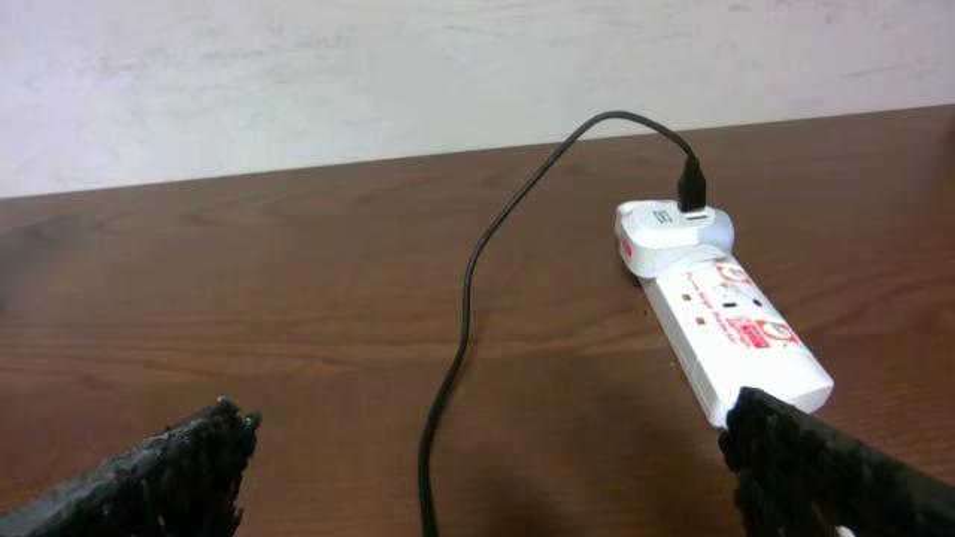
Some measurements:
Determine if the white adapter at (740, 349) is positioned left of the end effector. no
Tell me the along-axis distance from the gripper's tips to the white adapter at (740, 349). Roughly 152mm ahead of the tips.
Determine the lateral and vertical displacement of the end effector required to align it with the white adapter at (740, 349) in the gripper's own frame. Go 147mm right and 81mm down.
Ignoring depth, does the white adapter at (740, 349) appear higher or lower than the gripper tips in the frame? In the frame, the white adapter at (740, 349) appears higher than the gripper tips.
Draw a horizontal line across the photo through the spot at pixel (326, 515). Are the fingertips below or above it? In the photo, the fingertips are above the spot at pixel (326, 515).
